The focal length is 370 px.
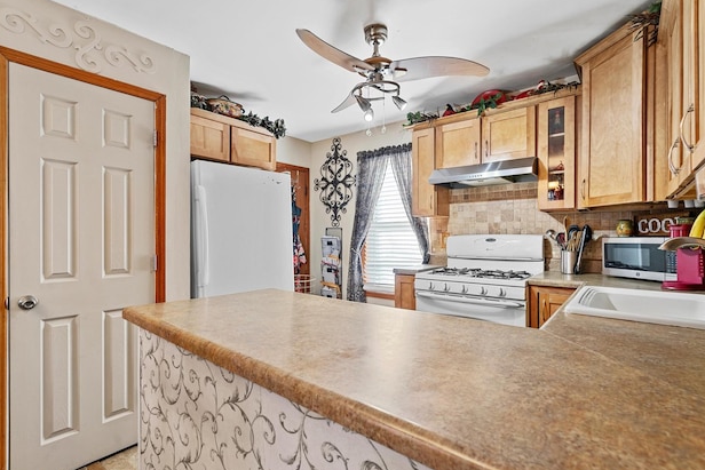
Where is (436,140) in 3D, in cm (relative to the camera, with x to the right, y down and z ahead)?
(76, -87, 339)

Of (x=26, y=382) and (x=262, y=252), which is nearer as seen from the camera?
(x=26, y=382)

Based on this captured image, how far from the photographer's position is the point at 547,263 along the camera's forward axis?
308cm

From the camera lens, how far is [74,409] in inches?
76.6

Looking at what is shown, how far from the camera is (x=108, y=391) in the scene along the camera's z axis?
2066mm

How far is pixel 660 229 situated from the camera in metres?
2.53

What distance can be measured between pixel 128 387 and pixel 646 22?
3540 millimetres

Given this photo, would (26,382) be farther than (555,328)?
Yes

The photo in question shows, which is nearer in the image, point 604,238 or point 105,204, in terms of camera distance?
point 105,204

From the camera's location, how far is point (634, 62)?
2117 mm

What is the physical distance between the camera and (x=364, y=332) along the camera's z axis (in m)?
0.79

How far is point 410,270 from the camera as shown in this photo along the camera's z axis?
3258mm

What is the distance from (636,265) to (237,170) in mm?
2726

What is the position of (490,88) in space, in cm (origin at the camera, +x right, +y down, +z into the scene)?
(116, -123, 313)

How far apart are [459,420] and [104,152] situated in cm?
232

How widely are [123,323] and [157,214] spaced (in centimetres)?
66

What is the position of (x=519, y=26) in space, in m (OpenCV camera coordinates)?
(0.99, -1.24, 2.22)

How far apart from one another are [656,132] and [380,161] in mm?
2456

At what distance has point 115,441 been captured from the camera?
2087 millimetres

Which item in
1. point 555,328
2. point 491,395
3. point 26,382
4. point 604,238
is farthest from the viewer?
point 604,238

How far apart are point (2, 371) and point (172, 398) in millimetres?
1422

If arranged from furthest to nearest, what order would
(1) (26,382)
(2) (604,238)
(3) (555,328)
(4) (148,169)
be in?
(2) (604,238), (4) (148,169), (1) (26,382), (3) (555,328)

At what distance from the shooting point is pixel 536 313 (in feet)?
8.30
